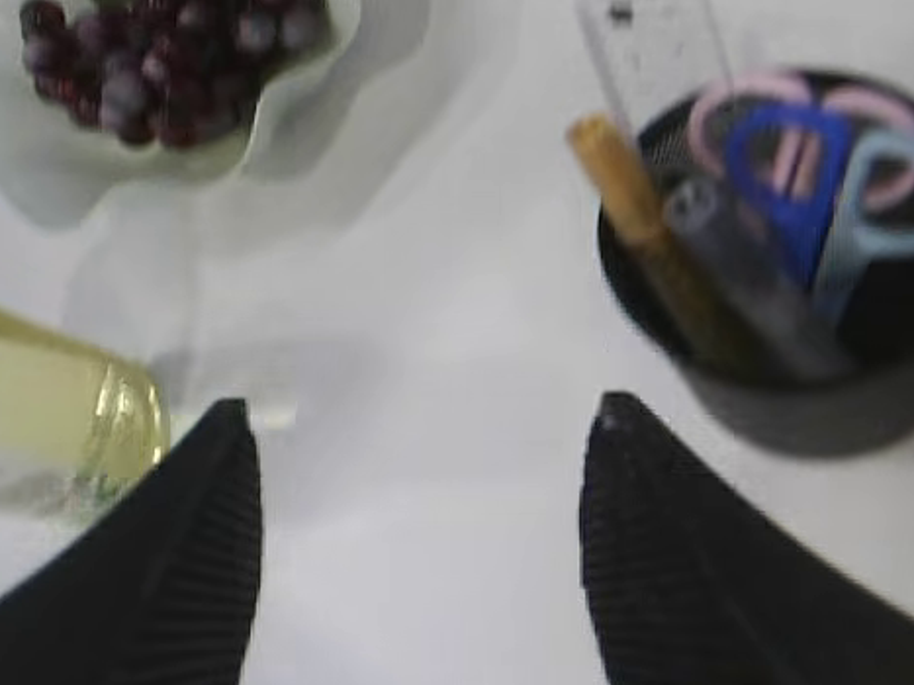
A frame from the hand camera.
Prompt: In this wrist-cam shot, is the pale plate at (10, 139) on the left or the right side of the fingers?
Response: left

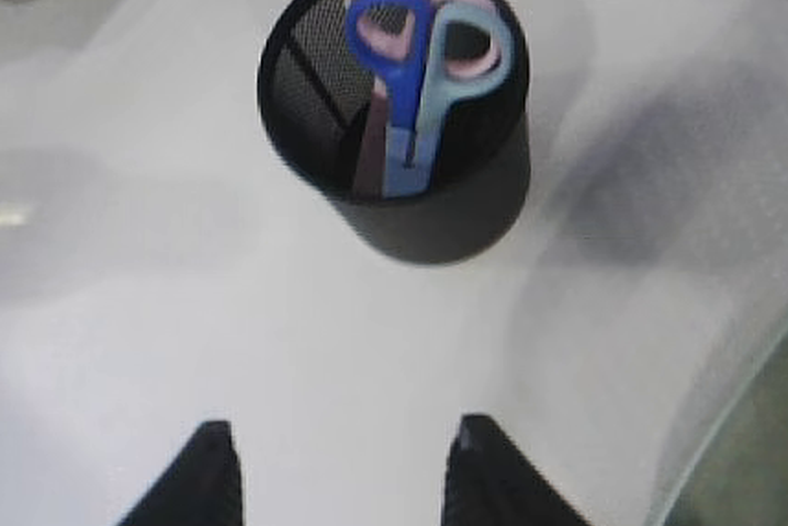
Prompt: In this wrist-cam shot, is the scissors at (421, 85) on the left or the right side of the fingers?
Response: right

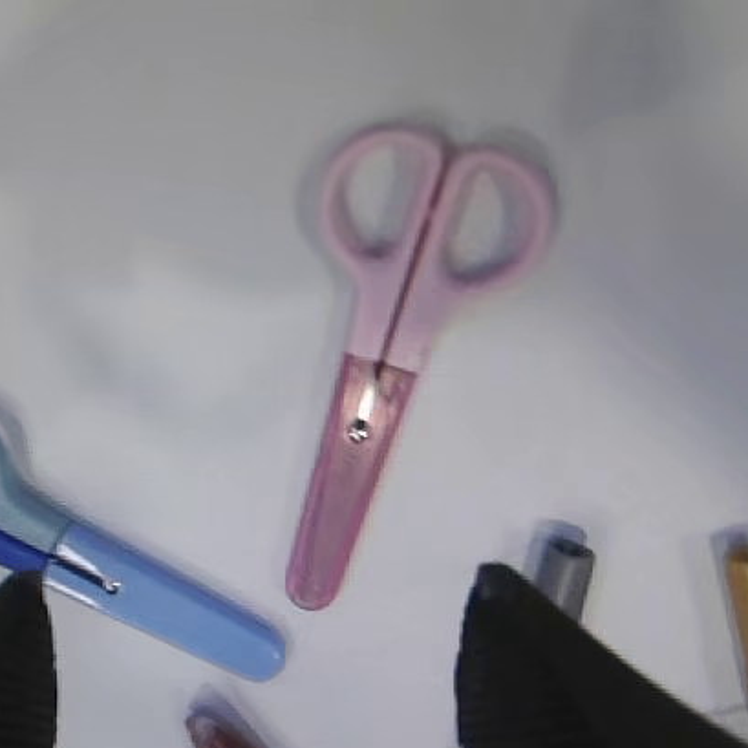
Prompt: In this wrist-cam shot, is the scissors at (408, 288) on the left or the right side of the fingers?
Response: right

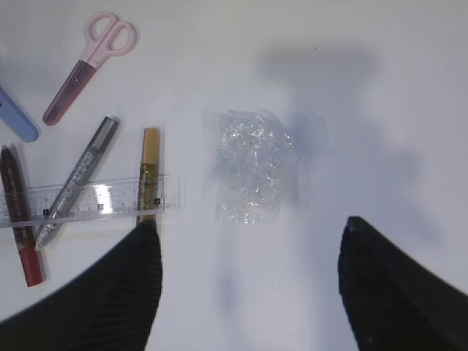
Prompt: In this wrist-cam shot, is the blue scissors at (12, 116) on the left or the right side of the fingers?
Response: left

